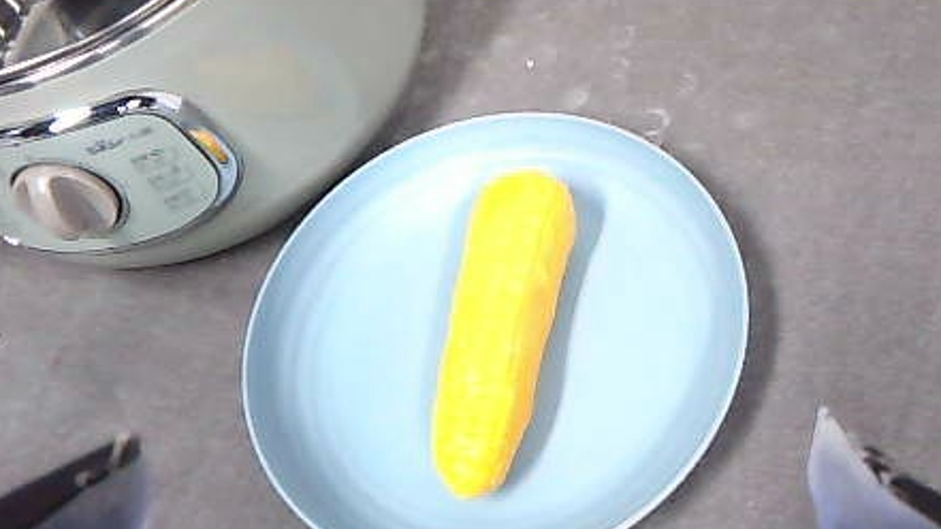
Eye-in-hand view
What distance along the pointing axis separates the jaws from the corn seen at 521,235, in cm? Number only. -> 23.0
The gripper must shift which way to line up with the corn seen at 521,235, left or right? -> right
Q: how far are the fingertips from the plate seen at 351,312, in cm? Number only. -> 27.9
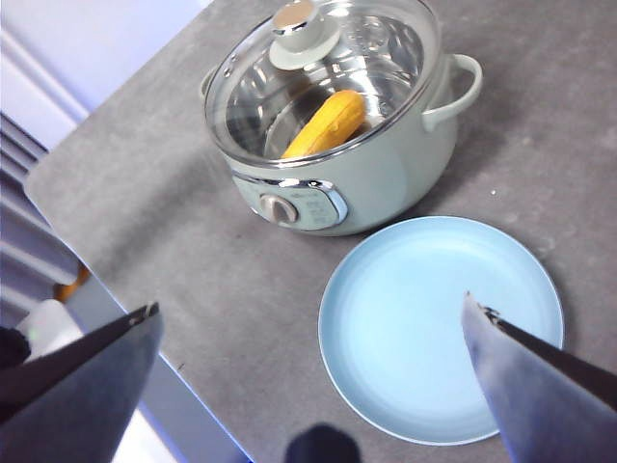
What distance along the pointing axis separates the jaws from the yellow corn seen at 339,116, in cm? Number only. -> 35.3
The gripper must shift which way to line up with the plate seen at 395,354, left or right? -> right
